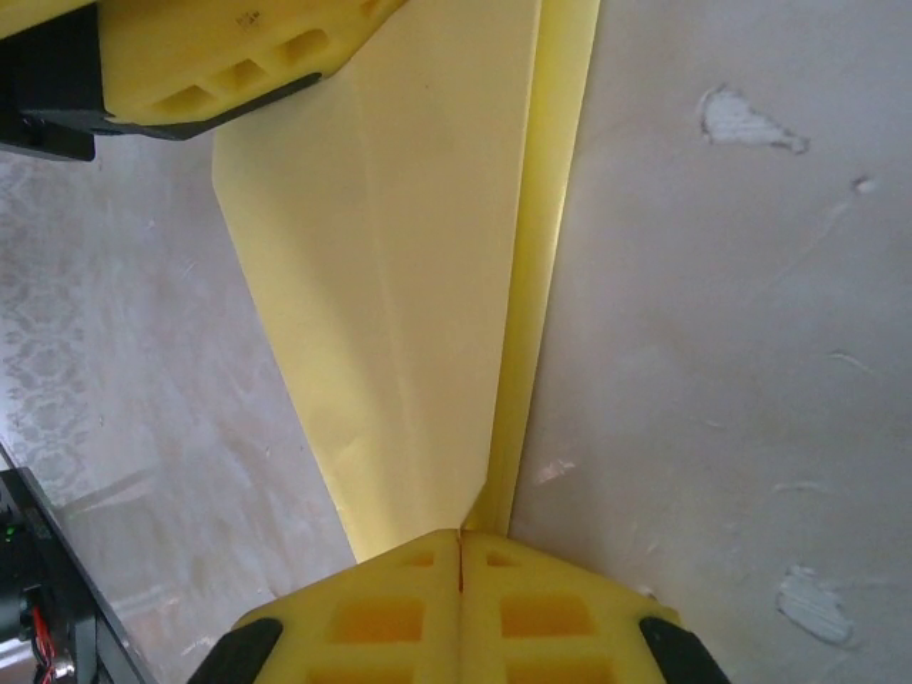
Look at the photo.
To center the gripper's aim on the paper at (413,285), which vertical direction in the camera picture?
(a) down
(b) up
Answer:
b
Looking down the gripper's axis, how far ahead of the tips is the paper at (413,285)?
(a) 5.1 cm
(b) 2.6 cm
(c) 10.1 cm
(d) 1.4 cm
Answer:
b
how much left or right till im lined up with the paper at (413,285)
Answer:
Left: 0.8 cm.
